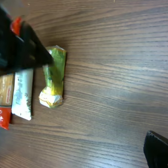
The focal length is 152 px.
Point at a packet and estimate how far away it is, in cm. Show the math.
Position in the image: (53, 77)
Opposite edges: (50, 107), (55, 45)
Size in pixels = sqrt((55 - 50)**2 + (107 - 45)**2) = 62 px
Actual size ~ 14.0 cm
Distance = focal length * actual size / size in pixels = 152 * 14.0 / 62 = 34.3 cm
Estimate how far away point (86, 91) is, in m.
0.352
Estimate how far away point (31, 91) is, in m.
0.416
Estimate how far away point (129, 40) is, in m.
0.315
